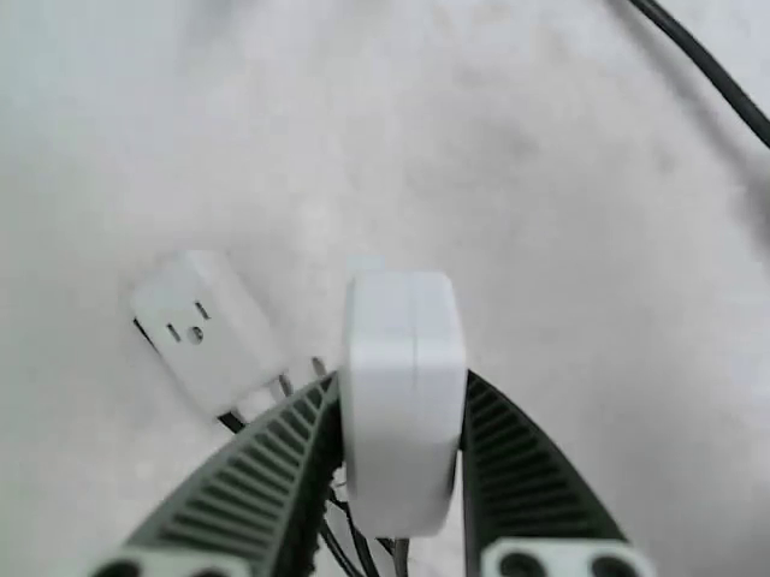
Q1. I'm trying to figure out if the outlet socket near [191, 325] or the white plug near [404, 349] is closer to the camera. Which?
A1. The white plug, I think.

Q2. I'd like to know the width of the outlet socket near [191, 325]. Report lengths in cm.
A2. About 3.4 cm, judging by the image.

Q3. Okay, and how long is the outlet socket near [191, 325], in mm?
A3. It's 50 mm long.

